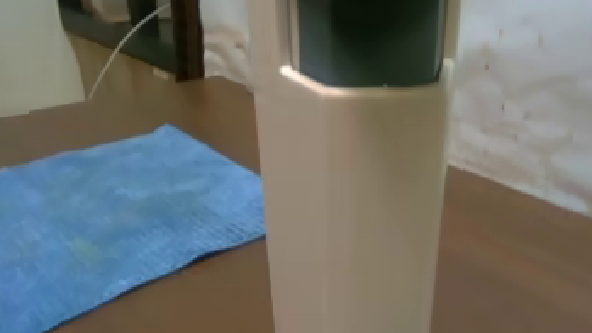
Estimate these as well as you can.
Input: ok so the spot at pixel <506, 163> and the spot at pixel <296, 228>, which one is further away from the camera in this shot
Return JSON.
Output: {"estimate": "spot at pixel <506, 163>"}
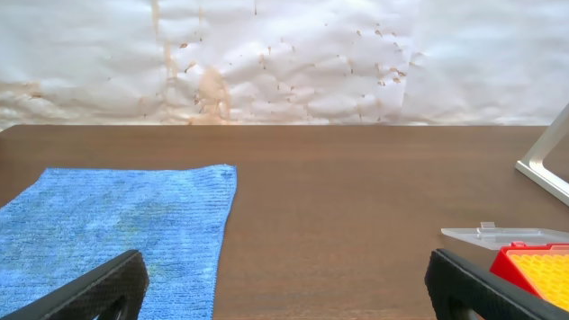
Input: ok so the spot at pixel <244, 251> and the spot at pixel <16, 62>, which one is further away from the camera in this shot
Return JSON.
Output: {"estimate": "spot at pixel <16, 62>"}
